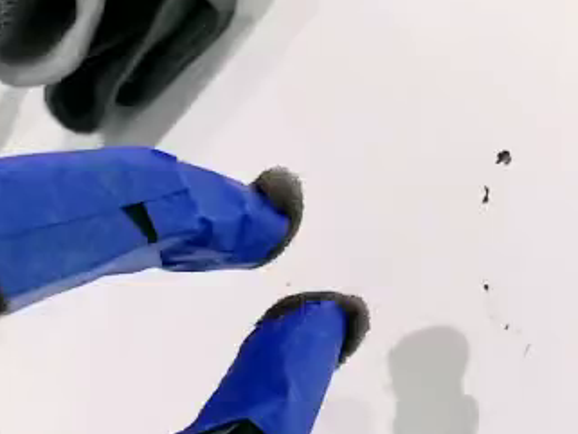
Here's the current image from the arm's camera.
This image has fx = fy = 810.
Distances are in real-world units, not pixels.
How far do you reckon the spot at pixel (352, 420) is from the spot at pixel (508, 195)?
5.4 centimeters
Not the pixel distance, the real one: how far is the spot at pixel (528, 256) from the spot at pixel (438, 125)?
3.8 centimeters
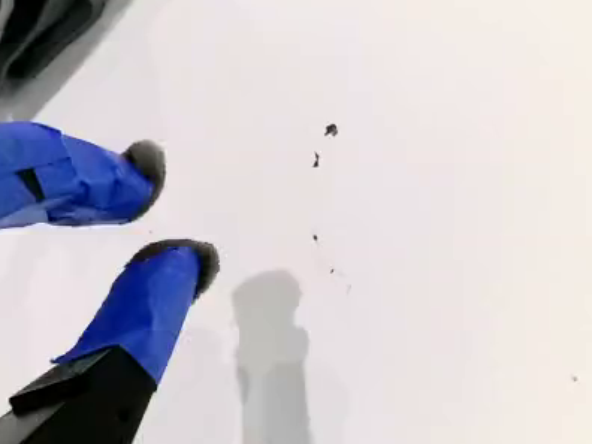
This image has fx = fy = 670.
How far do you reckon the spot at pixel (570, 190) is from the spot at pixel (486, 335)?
2.9 centimeters
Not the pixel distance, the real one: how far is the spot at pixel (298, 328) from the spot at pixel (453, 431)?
3.8 centimeters
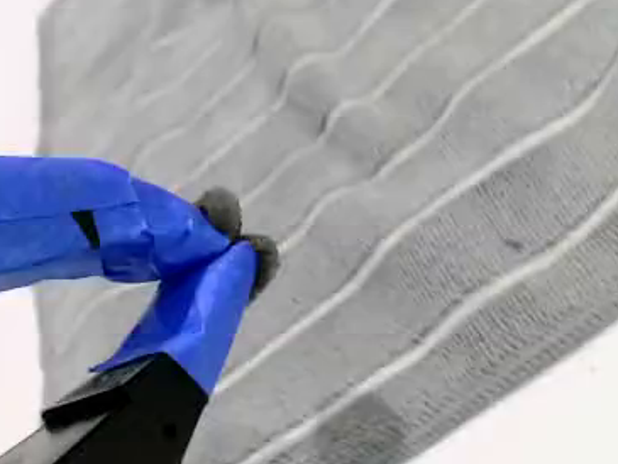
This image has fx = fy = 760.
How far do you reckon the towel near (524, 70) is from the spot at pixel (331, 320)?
7.3 centimeters
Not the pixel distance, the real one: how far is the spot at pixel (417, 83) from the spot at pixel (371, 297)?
5.6 centimeters
